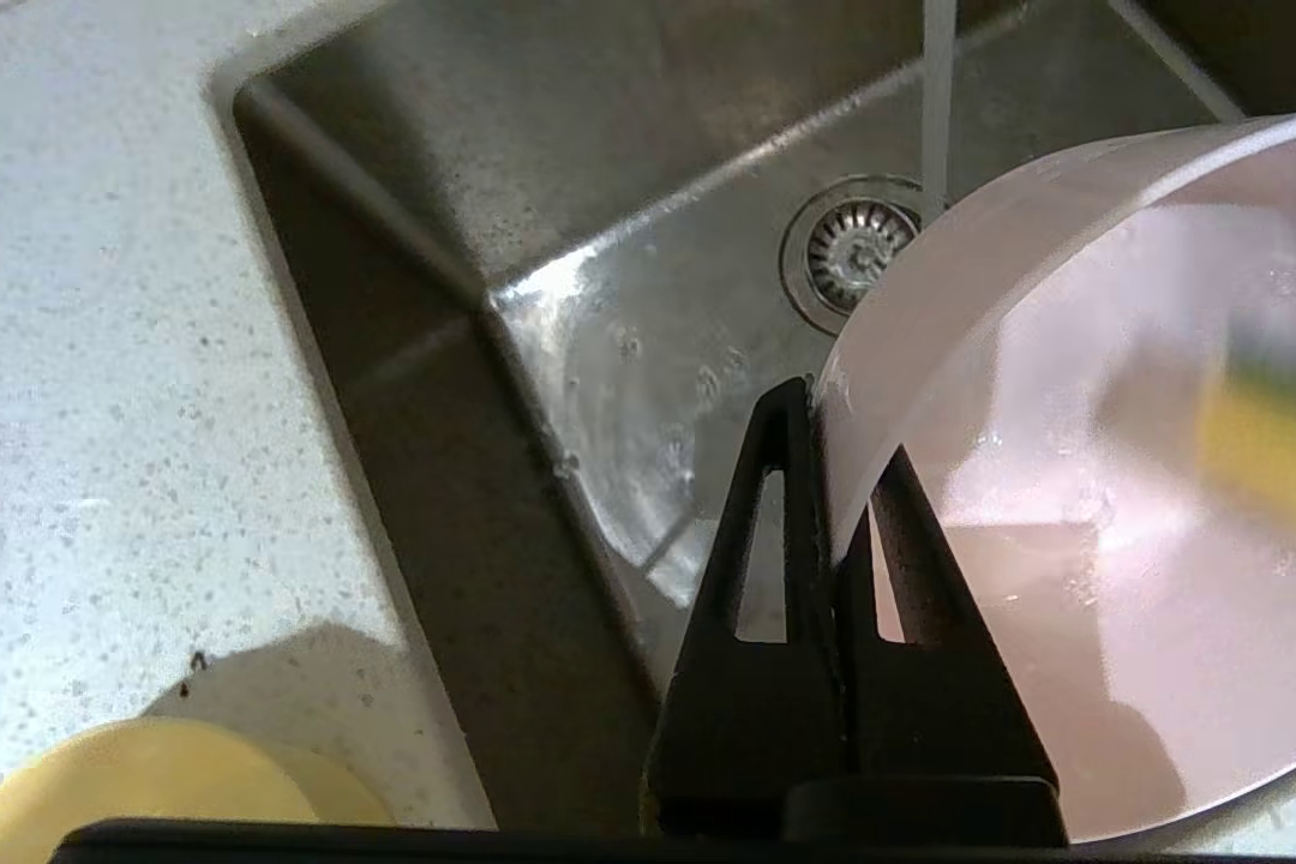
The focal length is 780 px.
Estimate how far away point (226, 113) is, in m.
0.324
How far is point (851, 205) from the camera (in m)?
0.516
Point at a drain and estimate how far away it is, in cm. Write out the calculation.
Pixel: (853, 226)
Edge pixels: (792, 302), (893, 177)
Apparent span = sqrt((893 - 792)^2 + (302 - 177)^2) = 161 px
Real span ≈ 10.9 cm
Distance from the camera = focal length * real span / apparent span = 780 * 10.9 / 161 = 52.8 cm
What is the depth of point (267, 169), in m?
0.327
